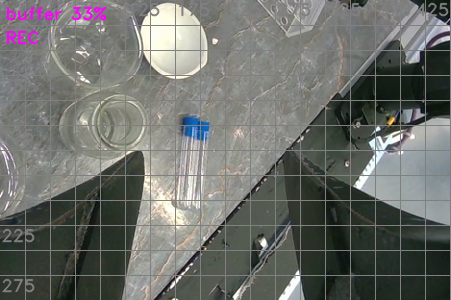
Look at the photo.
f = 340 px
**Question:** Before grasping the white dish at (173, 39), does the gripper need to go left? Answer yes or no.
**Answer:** Yes.

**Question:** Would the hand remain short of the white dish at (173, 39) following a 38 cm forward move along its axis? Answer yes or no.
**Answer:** No.

